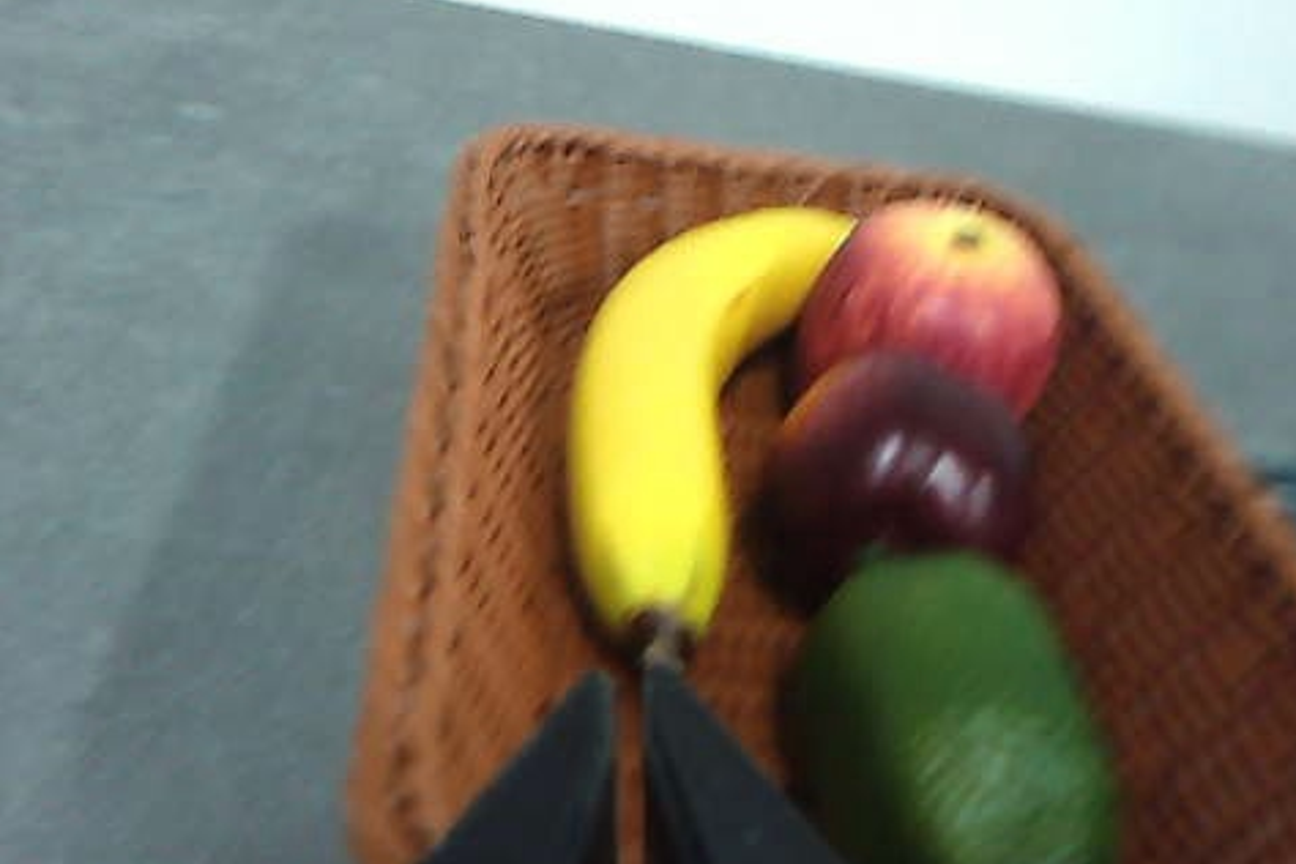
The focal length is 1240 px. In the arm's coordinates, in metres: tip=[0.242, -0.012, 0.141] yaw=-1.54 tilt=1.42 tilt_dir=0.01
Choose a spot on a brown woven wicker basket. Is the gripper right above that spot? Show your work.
Brown woven wicker basket: pixel (430, 572)
Going straight down, the gripper lands: below the picture
Offset right in the picture ≈ -0.027 m
Offset up in the picture ≈ 0.085 m
Picture right, in the arm's axes = (cos(yaw), sin(yaw)) = (cos(-1.54), sin(-1.54)) = (0.031, -1.000)
Picture up, in the arm's axes = (-sin(yaw), cos(yaw)) = (1.000, 0.031)
Move = offset right × picture right + offset up × picture up = -0.027 × (0.031, -1.000) + 0.085 × (1.000, 0.031) = (0.084, 0.030) m
Goal = tip + move = (0.242, -0.012) + (0.084, 0.030) = (0.326, 0.018) m
Distance to move = √(0.084² + 0.030²) = 0.089 m
Lined up (within 0.02 m)? 0.089 ≥ 0.02, so no
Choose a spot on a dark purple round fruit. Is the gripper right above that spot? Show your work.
Dark purple round fruit: pixel (903, 468)
Going straight down, the gripper lands: below the picture
Offset right in the picture ≈ 0.069 m
Offset up in the picture ≈ 0.142 m
Picture right, in the arm's axes = (cos(yaw), sin(yaw)) = (cos(-1.54), sin(-1.54)) = (0.031, -1.000)
Picture up, in the arm's axes = (-sin(yaw), cos(yaw)) = (1.000, 0.031)
Move = offset right × picture right + offset up × picture up = 0.069 × (0.031, -1.000) + 0.142 × (1.000, 0.031) = (0.144, -0.065) m
Goal = tip + move = (0.242, -0.012) + (0.144, -0.065) = (0.386, -0.077) m
Distance to move = √(0.144² + (-0.065)²) = 0.158 m
Lined up (within 0.02 m)? 0.158 ≥ 0.02, so no
